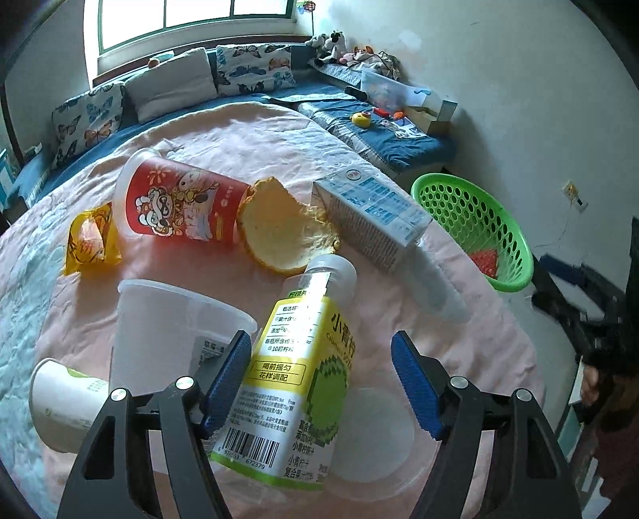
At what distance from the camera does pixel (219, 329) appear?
10cm
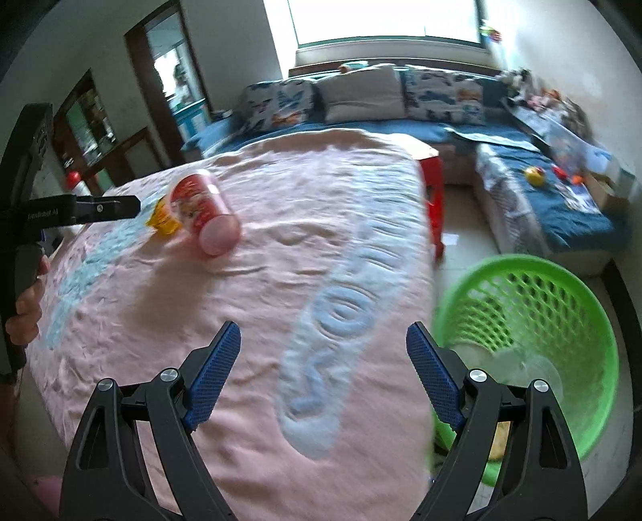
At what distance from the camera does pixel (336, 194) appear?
33cm
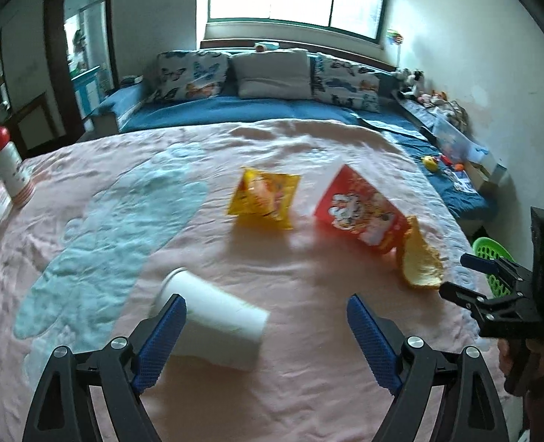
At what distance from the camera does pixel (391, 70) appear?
186cm
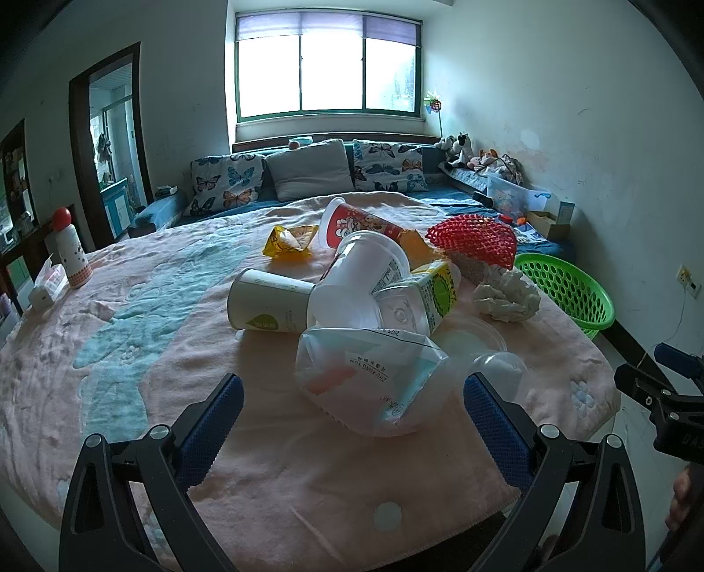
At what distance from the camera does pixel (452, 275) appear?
33cm
